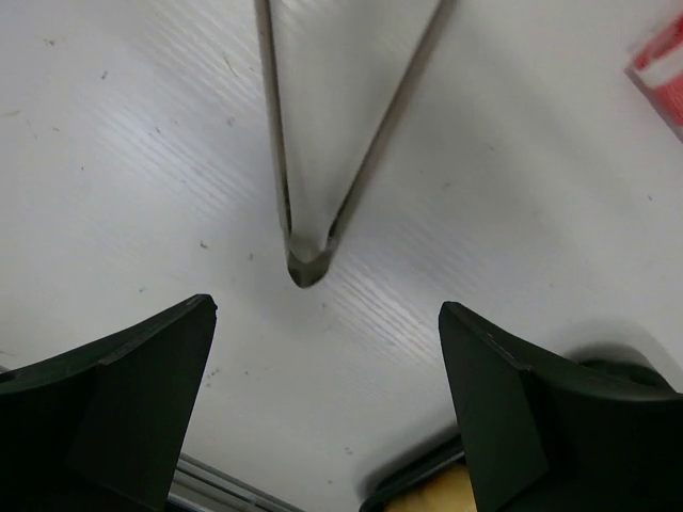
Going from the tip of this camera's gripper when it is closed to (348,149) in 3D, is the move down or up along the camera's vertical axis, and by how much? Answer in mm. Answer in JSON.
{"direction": "up", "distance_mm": 70}

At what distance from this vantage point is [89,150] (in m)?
0.201

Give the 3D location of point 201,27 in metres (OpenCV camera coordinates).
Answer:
(-0.060, -0.099, 0.176)

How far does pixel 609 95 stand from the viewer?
19.0cm

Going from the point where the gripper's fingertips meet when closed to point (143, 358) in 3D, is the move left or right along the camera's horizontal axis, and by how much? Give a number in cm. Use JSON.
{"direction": "left", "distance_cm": 4.1}

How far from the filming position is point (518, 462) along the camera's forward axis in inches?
3.30

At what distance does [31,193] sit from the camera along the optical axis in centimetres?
21.2

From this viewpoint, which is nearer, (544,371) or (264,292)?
(544,371)

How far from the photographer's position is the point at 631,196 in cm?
21.5

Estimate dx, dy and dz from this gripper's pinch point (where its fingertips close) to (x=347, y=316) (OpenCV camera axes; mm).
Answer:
(10, 17, 101)

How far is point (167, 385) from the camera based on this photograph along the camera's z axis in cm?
11.3

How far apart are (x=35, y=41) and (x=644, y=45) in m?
0.263

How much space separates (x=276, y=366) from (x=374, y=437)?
0.096m

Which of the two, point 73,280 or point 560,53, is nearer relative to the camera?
point 560,53

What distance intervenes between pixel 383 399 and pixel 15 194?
24.5 cm

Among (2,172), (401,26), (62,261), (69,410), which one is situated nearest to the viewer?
(69,410)

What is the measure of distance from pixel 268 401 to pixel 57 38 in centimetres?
23.1

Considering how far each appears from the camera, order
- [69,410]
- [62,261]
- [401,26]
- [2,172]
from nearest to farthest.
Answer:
[69,410] → [401,26] → [2,172] → [62,261]

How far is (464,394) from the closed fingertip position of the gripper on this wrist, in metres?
0.055

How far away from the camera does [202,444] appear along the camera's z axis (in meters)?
0.307

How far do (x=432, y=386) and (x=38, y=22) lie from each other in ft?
0.931

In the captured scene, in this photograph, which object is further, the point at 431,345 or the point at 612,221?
the point at 431,345

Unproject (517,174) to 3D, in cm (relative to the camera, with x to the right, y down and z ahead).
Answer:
(8.8, -4.3, 20.9)

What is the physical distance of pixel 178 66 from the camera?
0.184 meters

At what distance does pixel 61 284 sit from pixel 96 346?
17.5 centimetres

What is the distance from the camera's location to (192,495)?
0.337 m

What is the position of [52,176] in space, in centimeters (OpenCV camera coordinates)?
(-14.4, -4.2, 20.7)
